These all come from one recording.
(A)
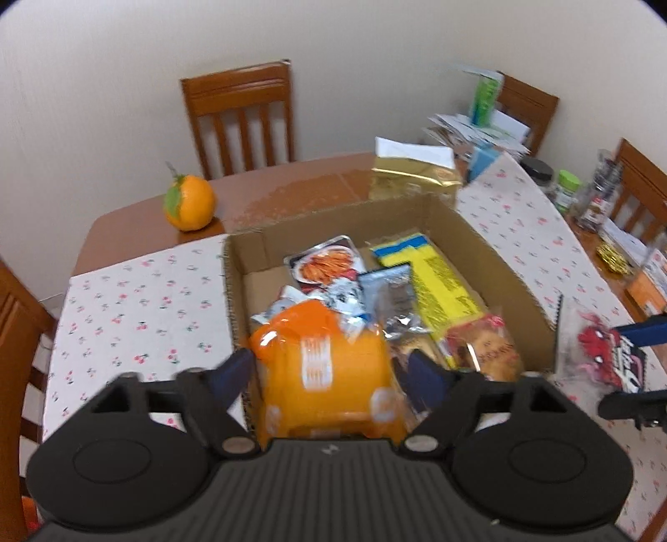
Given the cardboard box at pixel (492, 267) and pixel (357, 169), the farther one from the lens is pixel (357, 169).
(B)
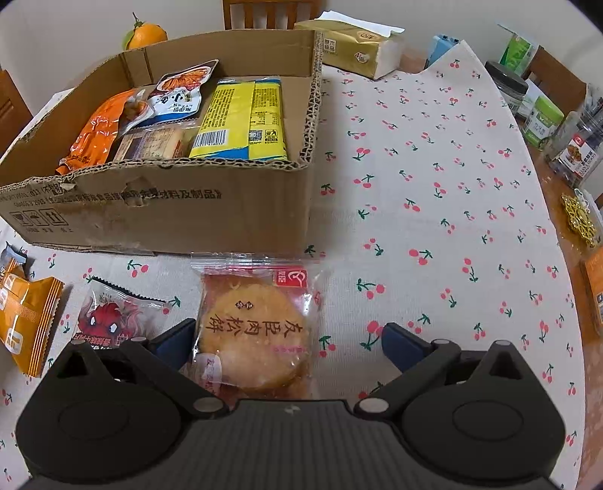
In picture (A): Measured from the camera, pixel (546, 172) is 42 centimetres away.
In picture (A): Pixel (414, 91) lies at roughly 112 centimetres from the camera.
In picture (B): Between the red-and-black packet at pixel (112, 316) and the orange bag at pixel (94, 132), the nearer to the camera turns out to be the red-and-black packet.
